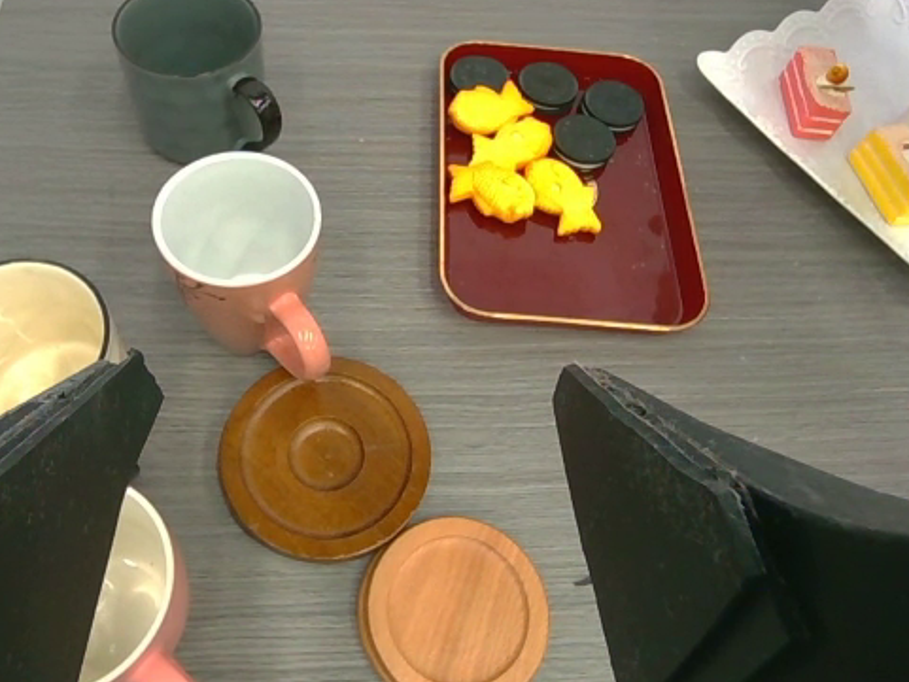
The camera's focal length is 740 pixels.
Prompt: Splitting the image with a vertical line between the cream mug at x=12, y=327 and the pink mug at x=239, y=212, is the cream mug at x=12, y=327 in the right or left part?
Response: left

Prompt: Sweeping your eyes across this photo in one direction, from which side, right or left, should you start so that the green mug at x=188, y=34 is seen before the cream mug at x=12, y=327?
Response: right

